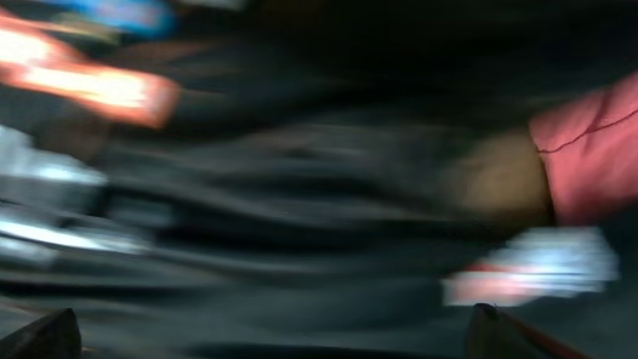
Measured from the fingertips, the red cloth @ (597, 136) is 18.4 centimetres away.
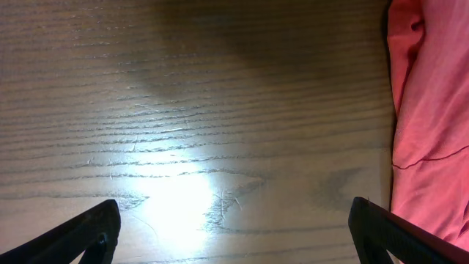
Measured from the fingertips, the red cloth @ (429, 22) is 15.3 centimetres away.
